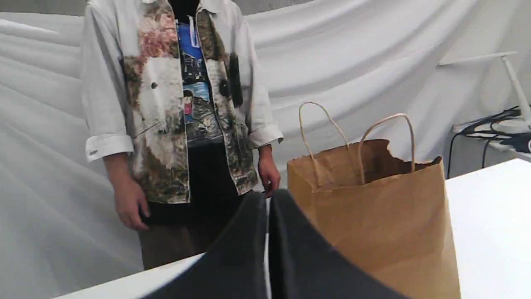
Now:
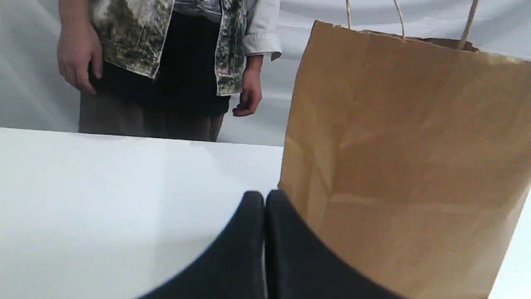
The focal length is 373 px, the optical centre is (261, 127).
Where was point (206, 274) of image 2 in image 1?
on the gripper
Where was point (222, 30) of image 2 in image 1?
[227, 145]
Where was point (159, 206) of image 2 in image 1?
out of view
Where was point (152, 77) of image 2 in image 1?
[188, 201]
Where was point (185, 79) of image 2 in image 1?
[212, 192]
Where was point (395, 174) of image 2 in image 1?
[361, 256]
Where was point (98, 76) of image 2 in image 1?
[147, 214]
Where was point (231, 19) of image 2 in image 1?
[231, 134]
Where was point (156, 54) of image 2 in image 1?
[185, 184]
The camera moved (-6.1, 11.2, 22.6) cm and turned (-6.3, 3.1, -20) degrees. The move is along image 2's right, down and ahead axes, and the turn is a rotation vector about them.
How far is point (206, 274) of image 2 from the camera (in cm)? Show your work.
Same point in image 1: it moves with the camera, so can't triangulate
Estimated depth ≈ 6.9 cm
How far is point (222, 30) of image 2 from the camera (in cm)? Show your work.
Same point in image 1: (227, 145)
Lens distortion: small
Without the rotation = (227, 145) rotated by (6.3, -3.1, 20) degrees = (210, 88)
Parallax in y = 88 − 30 = 58 px
Pixels from centre = 88 − 127 = -39 px
Depth = (focal length × move down − pixels from centre × move ahead) / parallax = (373 × 11.2 − (-39) × 22.6) / 58 = (4177.6 − (-881.4)) / 58 = 5059 / 58 = 87.2 cm
